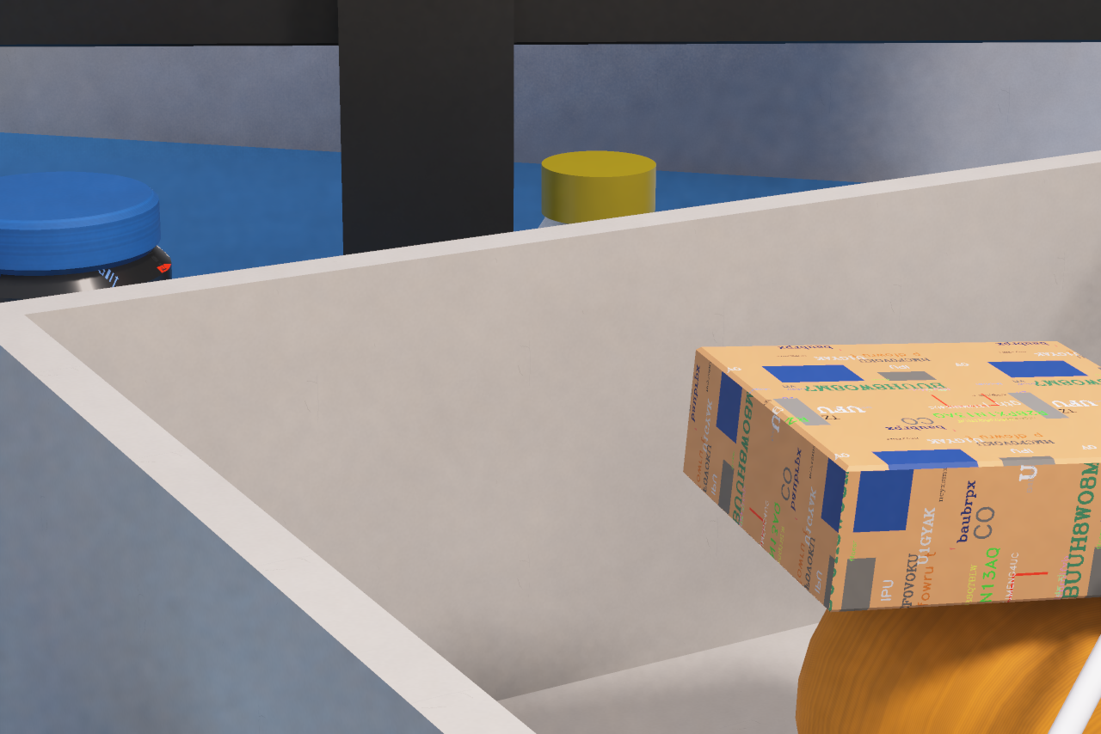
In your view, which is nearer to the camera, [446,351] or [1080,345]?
[446,351]

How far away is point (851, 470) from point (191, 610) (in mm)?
119

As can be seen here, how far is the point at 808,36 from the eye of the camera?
0.784m

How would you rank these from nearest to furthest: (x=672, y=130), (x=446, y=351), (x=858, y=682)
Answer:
(x=858, y=682) < (x=446, y=351) < (x=672, y=130)

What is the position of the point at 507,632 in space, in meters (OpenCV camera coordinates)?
(-0.011, 0.066, 0.591)

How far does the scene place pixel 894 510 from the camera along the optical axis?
0.431 metres

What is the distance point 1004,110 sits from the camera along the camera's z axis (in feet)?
3.627

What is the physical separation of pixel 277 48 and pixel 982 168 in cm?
60.2

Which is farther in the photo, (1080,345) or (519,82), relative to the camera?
(519,82)

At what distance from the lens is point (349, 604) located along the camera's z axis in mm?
363

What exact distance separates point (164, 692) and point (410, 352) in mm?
148

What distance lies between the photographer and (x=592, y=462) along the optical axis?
1.935 feet

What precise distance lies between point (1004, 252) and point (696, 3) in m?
0.181

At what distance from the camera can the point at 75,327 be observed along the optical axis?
0.512 meters

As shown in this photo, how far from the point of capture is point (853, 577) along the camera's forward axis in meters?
0.433

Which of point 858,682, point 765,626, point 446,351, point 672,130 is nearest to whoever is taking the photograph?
point 858,682

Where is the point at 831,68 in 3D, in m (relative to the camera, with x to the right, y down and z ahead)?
(0.131, -0.140, 1.118)

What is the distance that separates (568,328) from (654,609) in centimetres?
8.3

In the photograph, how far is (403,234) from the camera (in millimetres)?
770

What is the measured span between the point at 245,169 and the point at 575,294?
600 millimetres

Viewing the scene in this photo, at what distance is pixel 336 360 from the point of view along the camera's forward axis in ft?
1.792

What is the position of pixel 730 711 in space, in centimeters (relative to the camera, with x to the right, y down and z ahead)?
(4.5, 8.5, 59.1)
